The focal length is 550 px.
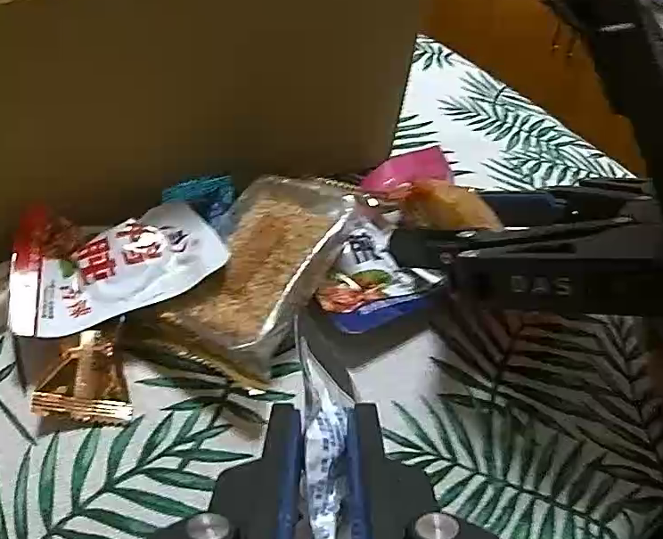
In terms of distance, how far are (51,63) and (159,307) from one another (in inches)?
4.04

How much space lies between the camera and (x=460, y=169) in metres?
0.33

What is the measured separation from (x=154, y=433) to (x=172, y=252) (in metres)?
0.07

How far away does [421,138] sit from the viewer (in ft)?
1.16

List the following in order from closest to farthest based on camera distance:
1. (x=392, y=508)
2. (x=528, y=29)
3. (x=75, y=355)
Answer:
(x=392, y=508)
(x=75, y=355)
(x=528, y=29)

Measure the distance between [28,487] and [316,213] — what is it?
0.507 ft

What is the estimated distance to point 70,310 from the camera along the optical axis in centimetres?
19.4

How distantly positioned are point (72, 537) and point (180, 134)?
17.0 centimetres

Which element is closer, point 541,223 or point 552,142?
point 541,223

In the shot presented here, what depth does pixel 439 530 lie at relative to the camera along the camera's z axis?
0.08 m

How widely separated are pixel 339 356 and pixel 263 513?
130 mm

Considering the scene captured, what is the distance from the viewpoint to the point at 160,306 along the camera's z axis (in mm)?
197

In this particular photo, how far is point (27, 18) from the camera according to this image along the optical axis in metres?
0.16

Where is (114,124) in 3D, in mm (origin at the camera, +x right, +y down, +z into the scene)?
(-90, -61, 210)

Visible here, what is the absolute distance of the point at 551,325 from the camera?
0.797 ft

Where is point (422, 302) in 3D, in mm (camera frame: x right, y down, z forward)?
(39, 14, 233)

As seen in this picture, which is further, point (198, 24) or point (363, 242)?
point (363, 242)

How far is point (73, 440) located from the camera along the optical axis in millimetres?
171

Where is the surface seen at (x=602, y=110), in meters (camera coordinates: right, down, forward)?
(0.734, -0.431, 1.311)

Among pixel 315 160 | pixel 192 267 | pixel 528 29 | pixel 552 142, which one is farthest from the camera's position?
pixel 528 29

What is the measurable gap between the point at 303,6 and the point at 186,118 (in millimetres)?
71

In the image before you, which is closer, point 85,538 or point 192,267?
point 85,538

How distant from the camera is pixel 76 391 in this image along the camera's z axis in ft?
0.57
